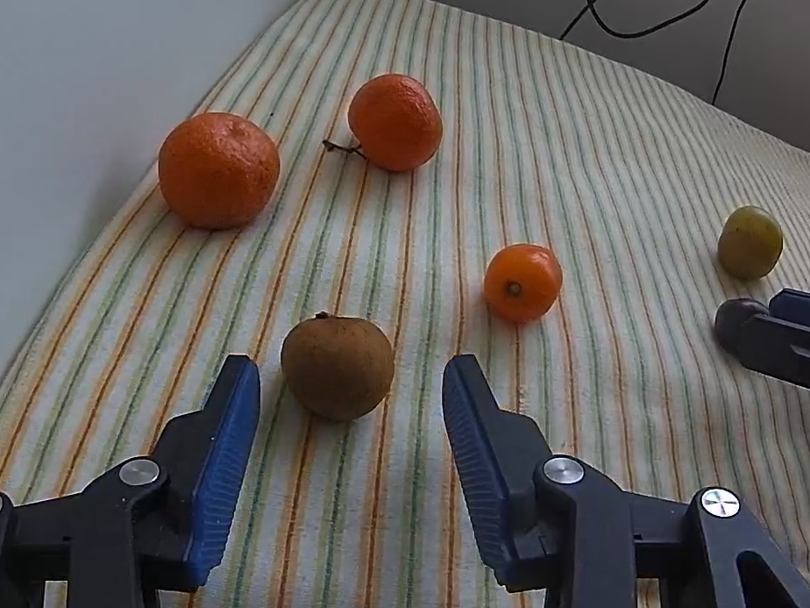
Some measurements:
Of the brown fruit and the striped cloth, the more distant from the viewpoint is the striped cloth.
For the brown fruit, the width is 0.027 m.
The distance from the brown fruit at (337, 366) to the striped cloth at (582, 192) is 0.153 m.
